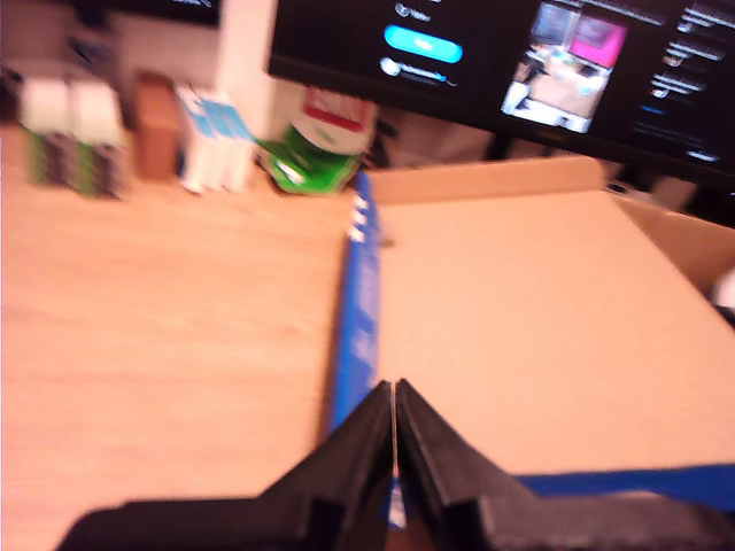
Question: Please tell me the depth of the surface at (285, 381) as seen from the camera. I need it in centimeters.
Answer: about 31.2 cm

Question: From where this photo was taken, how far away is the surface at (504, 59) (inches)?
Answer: about 18.6 in

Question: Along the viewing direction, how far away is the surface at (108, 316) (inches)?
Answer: about 12.5 in

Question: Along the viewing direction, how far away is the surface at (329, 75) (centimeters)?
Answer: about 46.2 cm

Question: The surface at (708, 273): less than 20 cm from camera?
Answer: no

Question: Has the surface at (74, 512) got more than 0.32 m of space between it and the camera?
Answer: no

